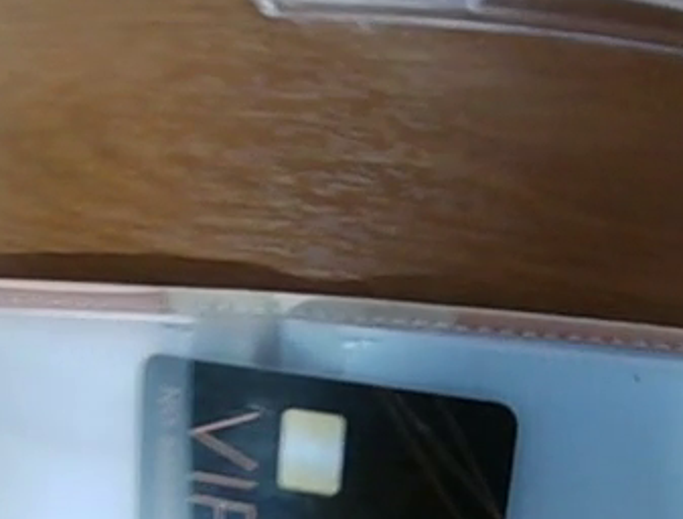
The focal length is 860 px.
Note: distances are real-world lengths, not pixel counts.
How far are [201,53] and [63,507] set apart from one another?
0.260ft

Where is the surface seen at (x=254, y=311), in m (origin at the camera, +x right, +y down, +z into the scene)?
(-0.013, 0.008, 0.129)

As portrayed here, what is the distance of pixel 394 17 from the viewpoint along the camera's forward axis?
0.406ft

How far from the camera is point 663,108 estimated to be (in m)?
0.113

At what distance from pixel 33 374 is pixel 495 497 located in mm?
80

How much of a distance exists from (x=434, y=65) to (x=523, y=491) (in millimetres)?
63

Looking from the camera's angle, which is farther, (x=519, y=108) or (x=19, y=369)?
(x=19, y=369)

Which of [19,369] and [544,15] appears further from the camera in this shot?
[19,369]

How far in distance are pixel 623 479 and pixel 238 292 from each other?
0.063 metres

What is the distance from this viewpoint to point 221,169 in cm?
13.2

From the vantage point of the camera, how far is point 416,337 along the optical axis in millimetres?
122

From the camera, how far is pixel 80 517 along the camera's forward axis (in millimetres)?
137

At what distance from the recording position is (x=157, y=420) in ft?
0.432

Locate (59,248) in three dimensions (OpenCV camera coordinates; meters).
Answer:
(-0.048, -0.003, 0.141)

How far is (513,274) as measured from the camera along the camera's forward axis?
12.0cm

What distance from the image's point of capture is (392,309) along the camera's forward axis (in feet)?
0.408

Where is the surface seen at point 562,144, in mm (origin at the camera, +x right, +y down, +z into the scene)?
(31, -17, 118)

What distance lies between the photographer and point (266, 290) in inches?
5.12

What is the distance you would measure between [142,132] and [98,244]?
20 mm
